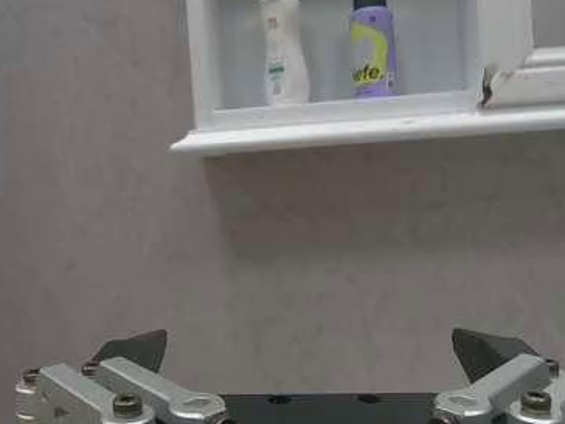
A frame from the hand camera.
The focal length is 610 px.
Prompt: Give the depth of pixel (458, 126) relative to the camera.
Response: 0.557 m

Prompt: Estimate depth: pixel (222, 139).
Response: 0.576 m

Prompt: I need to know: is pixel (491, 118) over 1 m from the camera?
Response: no

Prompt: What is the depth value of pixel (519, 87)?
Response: 0.554 m

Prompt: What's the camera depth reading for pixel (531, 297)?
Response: 0.680 m

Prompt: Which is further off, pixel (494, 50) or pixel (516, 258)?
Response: pixel (516, 258)

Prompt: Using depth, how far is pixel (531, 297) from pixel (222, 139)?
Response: 0.386 m

